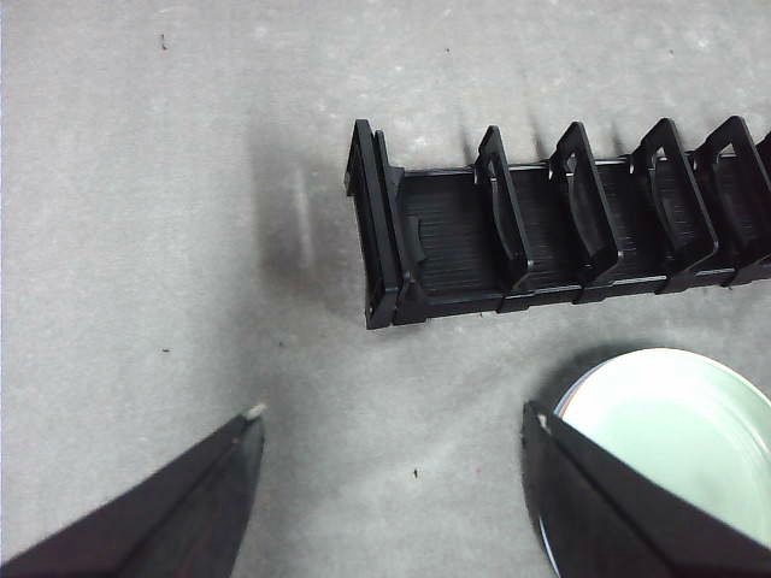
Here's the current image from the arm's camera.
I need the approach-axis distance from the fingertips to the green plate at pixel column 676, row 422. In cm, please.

It's 24.0 centimetres.

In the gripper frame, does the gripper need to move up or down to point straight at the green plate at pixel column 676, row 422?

The gripper should go down.

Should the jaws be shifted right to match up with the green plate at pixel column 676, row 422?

Yes

